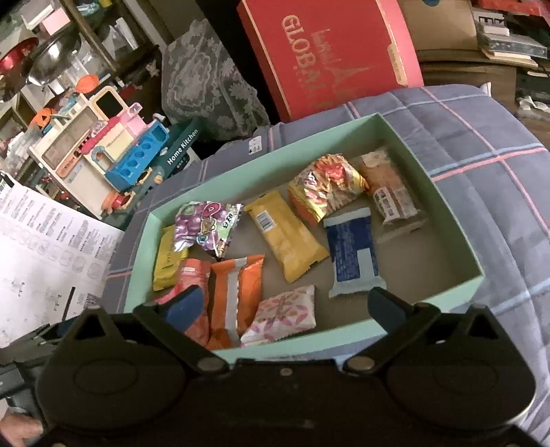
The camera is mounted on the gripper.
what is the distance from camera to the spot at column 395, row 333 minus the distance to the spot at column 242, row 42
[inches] -22.0 in.
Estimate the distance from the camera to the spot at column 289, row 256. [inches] 10.7 in.
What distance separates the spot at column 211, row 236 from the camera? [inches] 12.2 in.
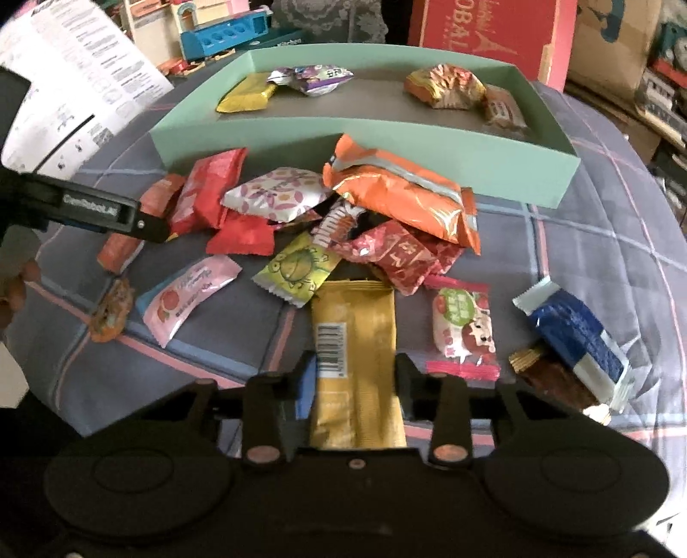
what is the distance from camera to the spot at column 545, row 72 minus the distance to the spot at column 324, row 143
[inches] 8.5 in.
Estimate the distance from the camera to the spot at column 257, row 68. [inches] 14.9 in.
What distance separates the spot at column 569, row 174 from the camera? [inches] 8.1 in.
